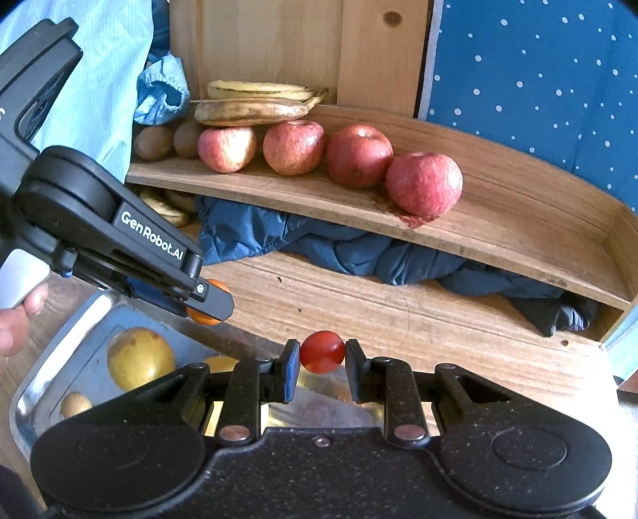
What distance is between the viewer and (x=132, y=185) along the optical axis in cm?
35.7

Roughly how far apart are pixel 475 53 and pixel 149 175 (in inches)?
15.68

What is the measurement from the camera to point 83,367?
0.196 meters

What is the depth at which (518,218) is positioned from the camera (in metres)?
0.276

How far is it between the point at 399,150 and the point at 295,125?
11.6 cm

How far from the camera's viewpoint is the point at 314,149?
281 mm

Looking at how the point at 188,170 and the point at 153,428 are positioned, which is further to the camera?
the point at 188,170

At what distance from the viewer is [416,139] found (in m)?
0.289

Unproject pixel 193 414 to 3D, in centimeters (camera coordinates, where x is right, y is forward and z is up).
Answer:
(-3.2, 6.4, -3.5)

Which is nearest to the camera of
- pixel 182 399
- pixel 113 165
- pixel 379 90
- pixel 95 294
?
pixel 182 399

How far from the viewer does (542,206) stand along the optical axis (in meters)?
0.274

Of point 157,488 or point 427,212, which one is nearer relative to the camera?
point 157,488

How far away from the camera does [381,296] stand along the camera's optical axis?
11.17 inches

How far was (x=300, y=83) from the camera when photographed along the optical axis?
306mm

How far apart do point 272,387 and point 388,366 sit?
1.58 inches

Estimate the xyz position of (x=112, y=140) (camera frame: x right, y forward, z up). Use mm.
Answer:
(-267, 280, 171)

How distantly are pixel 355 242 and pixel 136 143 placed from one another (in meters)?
0.327

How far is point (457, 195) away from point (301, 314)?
17.6cm

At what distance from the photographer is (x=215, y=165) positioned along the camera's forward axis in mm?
292

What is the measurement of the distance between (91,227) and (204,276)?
0.224 metres

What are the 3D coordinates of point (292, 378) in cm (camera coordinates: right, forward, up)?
(-1.1, 10.8, -3.9)

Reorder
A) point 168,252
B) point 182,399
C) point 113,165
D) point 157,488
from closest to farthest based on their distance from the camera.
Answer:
1. point 157,488
2. point 182,399
3. point 168,252
4. point 113,165

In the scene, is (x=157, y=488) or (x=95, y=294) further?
(x=95, y=294)
